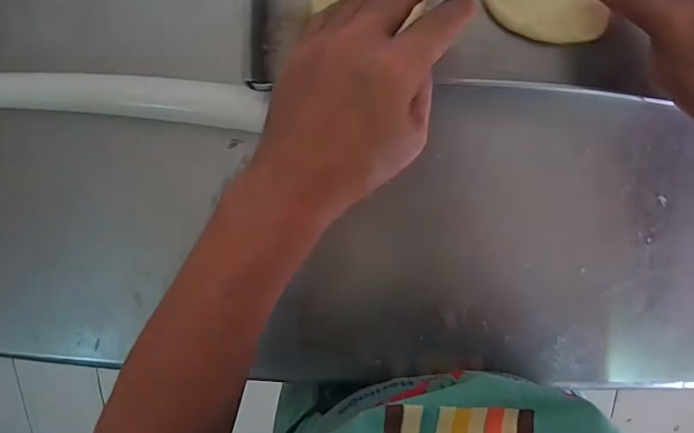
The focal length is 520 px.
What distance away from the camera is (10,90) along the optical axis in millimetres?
386

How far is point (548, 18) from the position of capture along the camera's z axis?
13.19 inches

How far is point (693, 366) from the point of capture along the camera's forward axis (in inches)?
14.32

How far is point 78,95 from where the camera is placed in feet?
1.229

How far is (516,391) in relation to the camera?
288mm

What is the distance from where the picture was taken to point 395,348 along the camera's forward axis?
40.5 centimetres

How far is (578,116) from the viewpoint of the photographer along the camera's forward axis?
0.350 metres

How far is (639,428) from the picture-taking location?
1344 mm
